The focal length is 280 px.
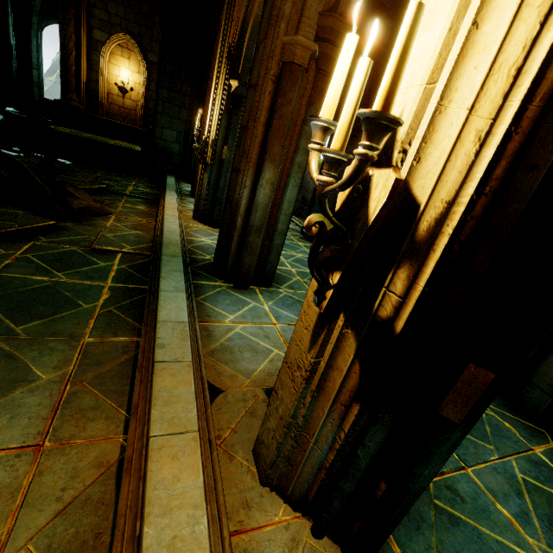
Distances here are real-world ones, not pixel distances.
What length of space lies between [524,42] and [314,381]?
1403mm

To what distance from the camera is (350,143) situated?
6.80m

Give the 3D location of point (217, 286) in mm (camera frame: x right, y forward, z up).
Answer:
(-830, 3877, -139)

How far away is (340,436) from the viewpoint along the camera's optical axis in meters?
1.37

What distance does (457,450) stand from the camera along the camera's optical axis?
2.35 meters

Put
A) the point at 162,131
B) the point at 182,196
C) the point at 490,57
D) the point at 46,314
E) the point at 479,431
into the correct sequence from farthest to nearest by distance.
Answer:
the point at 162,131 > the point at 182,196 > the point at 46,314 > the point at 479,431 > the point at 490,57

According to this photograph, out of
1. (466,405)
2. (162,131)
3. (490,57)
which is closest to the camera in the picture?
(490,57)

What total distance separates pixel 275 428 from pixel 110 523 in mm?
1025

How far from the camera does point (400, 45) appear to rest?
2.31 feet

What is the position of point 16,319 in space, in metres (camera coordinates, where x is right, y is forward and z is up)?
(-2.53, 2.70, -0.42)

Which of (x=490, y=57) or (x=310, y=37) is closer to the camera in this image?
(x=490, y=57)

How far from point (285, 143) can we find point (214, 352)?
251 cm

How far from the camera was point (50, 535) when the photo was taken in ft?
4.63

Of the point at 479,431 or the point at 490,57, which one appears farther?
the point at 479,431

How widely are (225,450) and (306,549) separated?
2.24ft

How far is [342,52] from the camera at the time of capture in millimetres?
971

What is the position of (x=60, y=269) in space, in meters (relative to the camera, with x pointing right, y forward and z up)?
(-2.87, 3.69, 0.10)

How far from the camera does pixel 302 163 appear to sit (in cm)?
361

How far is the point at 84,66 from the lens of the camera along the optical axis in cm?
1359

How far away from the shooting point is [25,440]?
176 centimetres

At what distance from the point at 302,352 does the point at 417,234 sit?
2.51 feet

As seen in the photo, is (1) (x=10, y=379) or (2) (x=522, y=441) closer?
(1) (x=10, y=379)

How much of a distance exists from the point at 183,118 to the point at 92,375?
11.3 m
